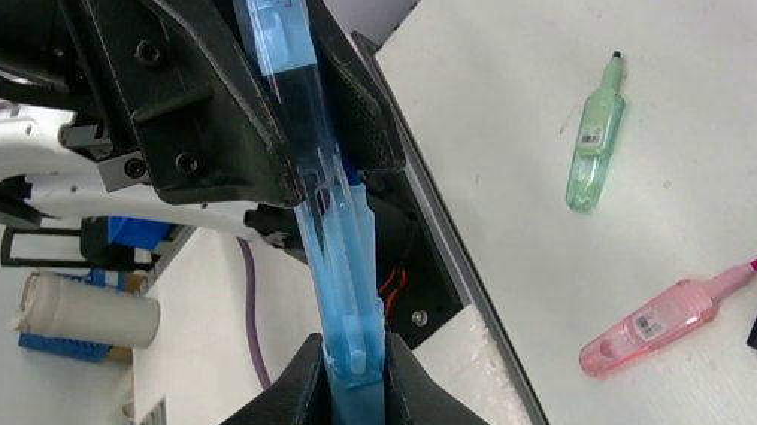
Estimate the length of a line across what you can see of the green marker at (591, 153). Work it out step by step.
Physical size ≈ 11.8 cm
Edges: (576, 210), (619, 52)
Apparent size = √((619 − 576)² + (210 − 52)²) = 164 px
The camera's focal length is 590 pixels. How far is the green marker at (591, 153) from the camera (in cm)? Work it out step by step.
Distance from the camera = focal length × physical size / apparent size = 590 × 11.8 / 164 = 42.5 cm
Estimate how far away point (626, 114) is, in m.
0.405
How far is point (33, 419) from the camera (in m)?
2.258
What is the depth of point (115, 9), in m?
0.146
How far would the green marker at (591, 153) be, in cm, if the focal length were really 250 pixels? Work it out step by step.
Distance from the camera = focal length × physical size / apparent size = 250 × 11.8 / 164 = 18.0 cm
